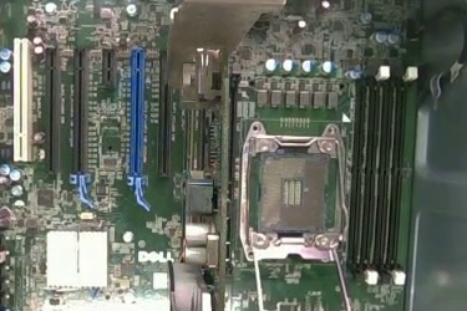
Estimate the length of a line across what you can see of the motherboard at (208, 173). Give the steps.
Physical size ≈ 30.2 cm
Endpoints: (1, 168), (410, 179)
Size in pixels = √((410 - 1)² + (179 - 168)²) = 409 px
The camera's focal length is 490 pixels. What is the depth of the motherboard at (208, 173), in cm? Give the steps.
Distance = focal length · physical size / size in pixels = 490 · 30.2 / 409 = 36.2 cm
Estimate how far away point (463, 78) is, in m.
0.309
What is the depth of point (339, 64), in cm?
35.8
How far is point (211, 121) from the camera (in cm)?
35.7
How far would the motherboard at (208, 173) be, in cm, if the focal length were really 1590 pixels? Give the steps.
Distance = focal length · physical size / size in pixels = 1590 · 30.2 / 409 = 117.4 cm
